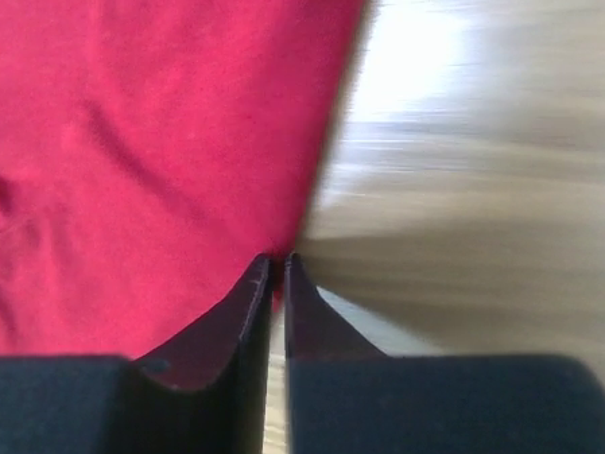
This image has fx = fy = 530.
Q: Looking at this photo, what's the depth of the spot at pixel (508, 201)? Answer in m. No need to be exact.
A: approx. 0.12 m
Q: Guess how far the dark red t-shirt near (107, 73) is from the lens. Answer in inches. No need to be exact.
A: approx. 6 in
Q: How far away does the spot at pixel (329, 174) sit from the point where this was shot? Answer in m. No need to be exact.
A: approx. 0.14 m
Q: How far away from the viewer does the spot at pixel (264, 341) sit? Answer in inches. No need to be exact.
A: approx. 4 in
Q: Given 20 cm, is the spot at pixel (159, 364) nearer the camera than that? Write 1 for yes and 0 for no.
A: 1
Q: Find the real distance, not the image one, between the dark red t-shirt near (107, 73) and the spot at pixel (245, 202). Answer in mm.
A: approx. 63 mm
